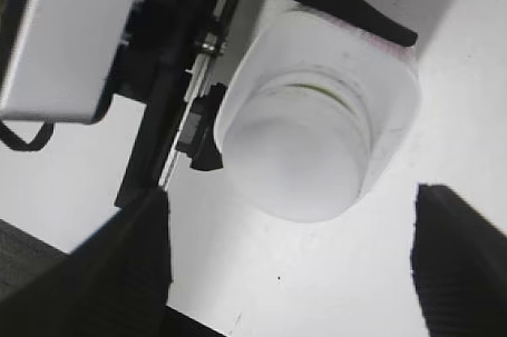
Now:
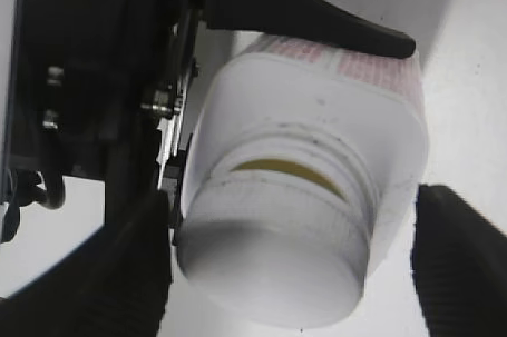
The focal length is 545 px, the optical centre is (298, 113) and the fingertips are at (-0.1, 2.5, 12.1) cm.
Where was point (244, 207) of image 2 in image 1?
[286, 109]
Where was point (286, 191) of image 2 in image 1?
[321, 103]
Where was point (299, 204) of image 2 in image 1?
[329, 112]
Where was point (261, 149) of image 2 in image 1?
[300, 78]
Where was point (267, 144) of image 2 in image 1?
[305, 75]
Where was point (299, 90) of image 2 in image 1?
[332, 42]
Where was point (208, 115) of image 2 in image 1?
[254, 54]
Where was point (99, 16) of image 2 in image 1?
out of view
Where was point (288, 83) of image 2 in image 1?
[324, 35]
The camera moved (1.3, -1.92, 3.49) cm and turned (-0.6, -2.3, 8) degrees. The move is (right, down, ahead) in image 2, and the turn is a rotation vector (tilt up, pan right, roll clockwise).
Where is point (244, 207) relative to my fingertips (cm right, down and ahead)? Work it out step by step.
In image 1: (286, 109)
Lens distortion: small
Without the rotation = (286, 109) rotated by (0.6, 2.3, -8) degrees = (307, 103)
Shift in y = 103 - 207 = -104 px
Pixels from centre = 103 - 113 = -10 px
Depth = (focal length * move down - pixels from centre * move ahead) / shift = (545 * (-1.92) - (-10) * 3.49) / (-104) = (-1046.4 - (-34.9)) / (-104) = -1011.5 / (-104) = 9.7 cm
Right of the camera = (x - centre x) * depth / focal length = (244 - 298) * 9.7 / 545 = -1.0 cm
Down from the camera = (y - centre y) * depth / focal length = (207 - 113) * 9.7 / 545 = 1.7 cm
Offset = (right, down, depth) - fingertips = (-1.0, 1.7, 9.7) - (-0.1, 2.5, 12.1) = (-0.9, -0.8, -2.4) cm
Would the fingertips close on that exact spot? maybe
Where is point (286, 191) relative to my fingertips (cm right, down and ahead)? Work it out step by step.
In image 1: (321, 103)
Lens distortion: small
Without the rotation = (321, 103) rotated by (0.6, 2.3, -8) degrees = (341, 93)
Shift in y = 93 - 191 = -98 px
Pixels from centre = 93 - 113 = -20 px
Depth = (focal length * move down - pixels from centre * move ahead) / shift = (545 * (-1.92) - (-20) * 3.49) / (-98) = (-1046.4 - (-69.8)) / (-98) = -976.6 / (-98) = 10.0 cm
Right of the camera = (x - centre x) * depth / focal length = (286 - 298) * 10.0 / 545 = -0.2 cm
Down from the camera = (y - centre y) * depth / focal length = (191 - 113) * 10.0 / 545 = 1.4 cm
Offset = (right, down, depth) - fingertips = (-0.2, 1.4, 10.0) - (-0.1, 2.5, 12.1) = (-0.1, -1.1, -2.1) cm
Would the fingertips close on that exact spot? no
